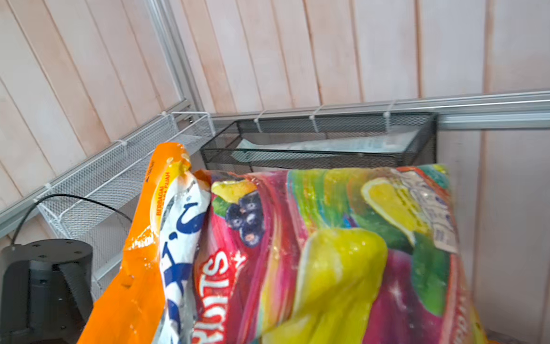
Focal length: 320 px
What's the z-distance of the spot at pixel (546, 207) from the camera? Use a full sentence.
The spot at pixel (546, 207) appears at a camera distance of 51.3 cm.
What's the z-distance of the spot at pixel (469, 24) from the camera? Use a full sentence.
The spot at pixel (469, 24) appears at a camera distance of 45.8 cm.
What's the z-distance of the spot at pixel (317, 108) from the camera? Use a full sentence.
The spot at pixel (317, 108) appears at a camera distance of 58.6 cm.
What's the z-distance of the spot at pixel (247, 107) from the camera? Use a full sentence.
The spot at pixel (247, 107) appears at a camera distance of 70.0 cm.
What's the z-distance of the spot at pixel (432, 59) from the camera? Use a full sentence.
The spot at pixel (432, 59) appears at a camera distance of 49.2 cm.
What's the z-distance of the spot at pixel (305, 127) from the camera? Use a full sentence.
The spot at pixel (305, 127) appears at a camera distance of 58.2 cm.
